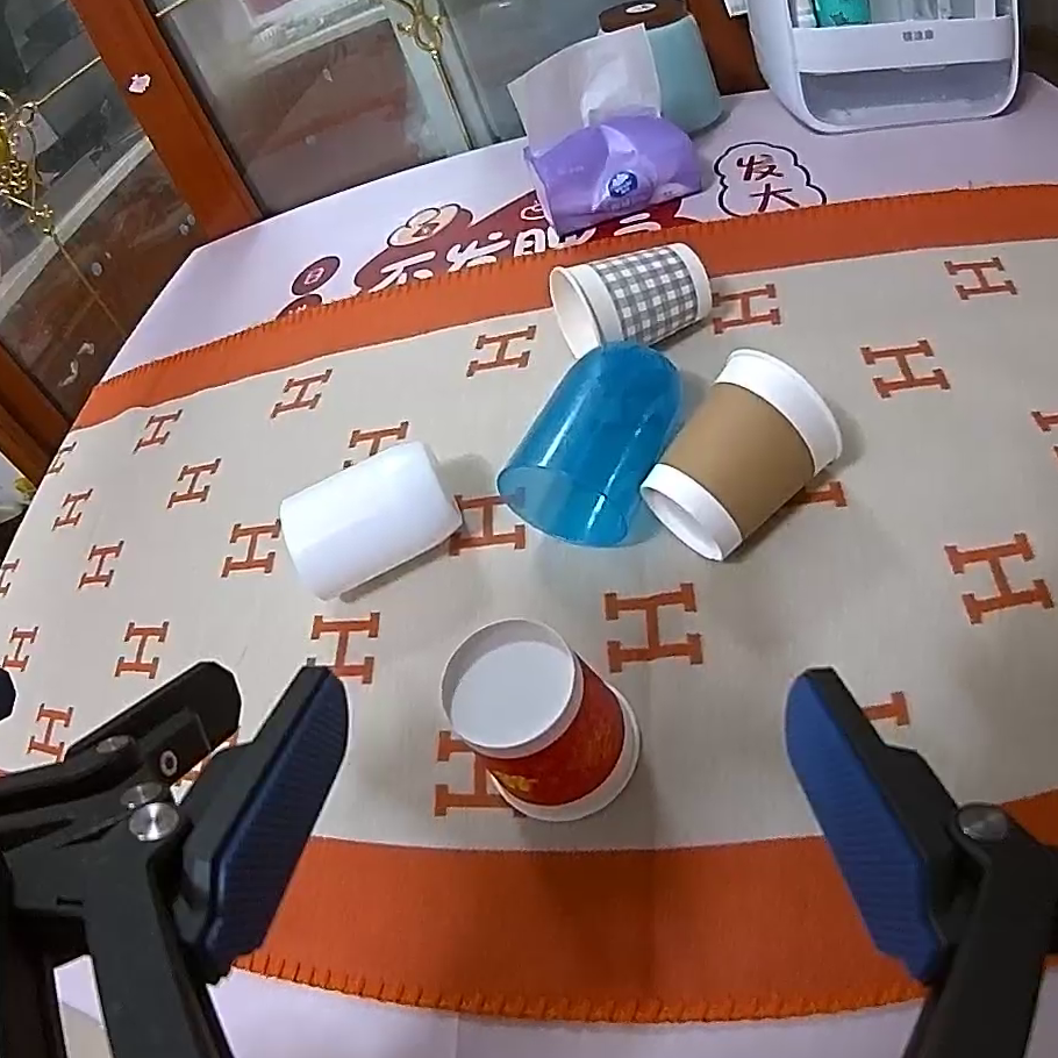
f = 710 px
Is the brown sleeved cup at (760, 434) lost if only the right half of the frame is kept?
no

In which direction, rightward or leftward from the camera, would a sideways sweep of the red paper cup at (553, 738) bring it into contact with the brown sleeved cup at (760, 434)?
rightward

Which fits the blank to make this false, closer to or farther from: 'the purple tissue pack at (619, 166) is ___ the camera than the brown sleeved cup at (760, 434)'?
closer to

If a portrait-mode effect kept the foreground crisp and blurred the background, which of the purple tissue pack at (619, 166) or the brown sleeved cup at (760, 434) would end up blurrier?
the purple tissue pack

